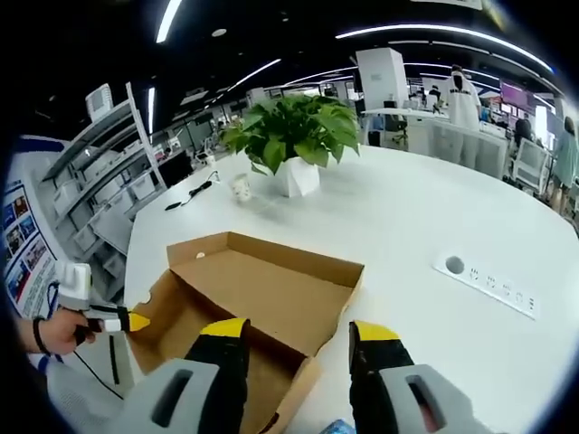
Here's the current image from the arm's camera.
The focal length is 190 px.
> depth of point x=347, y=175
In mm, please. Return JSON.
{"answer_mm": 611}
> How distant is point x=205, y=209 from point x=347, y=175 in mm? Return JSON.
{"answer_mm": 535}
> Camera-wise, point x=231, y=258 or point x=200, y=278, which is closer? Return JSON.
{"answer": "point x=200, y=278"}
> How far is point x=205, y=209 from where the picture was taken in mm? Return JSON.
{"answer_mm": 667}
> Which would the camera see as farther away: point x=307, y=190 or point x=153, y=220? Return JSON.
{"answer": "point x=153, y=220"}
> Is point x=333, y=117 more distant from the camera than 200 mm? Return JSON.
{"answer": true}
